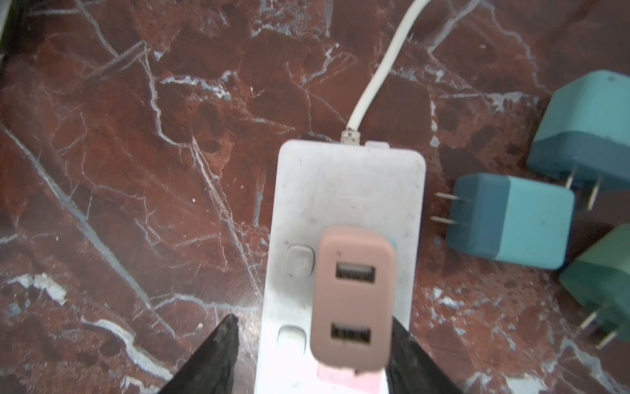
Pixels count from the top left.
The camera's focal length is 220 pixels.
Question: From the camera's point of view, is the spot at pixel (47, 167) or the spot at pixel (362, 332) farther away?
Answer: The spot at pixel (47, 167) is the more distant one.

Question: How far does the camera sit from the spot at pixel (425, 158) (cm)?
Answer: I'd say 14.3 cm.

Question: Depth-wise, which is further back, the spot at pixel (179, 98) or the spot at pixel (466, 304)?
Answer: The farther one is the spot at pixel (179, 98).

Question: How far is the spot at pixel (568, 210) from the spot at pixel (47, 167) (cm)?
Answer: roughly 34.4 cm

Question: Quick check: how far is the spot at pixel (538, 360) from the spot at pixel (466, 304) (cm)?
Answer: roughly 5.0 cm

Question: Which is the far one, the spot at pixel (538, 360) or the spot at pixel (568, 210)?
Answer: The spot at pixel (538, 360) is further.

